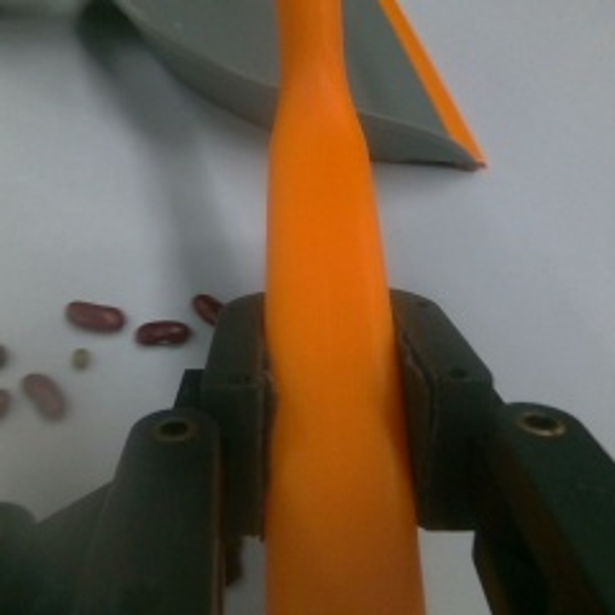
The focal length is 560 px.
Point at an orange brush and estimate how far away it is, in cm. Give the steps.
Location: (324, 257)
Endpoints: (265, 310), (390, 306)
Apparent span = √((390 − 265)² + (310 − 306)²) = 125 px
True span ≈ 2.0 cm
Depth = focal length × true span ÷ apparent span = 560 × 2.0 ÷ 125 = 9.0 cm
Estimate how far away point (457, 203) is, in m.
0.211
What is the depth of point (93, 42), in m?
0.224
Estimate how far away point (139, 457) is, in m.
0.065
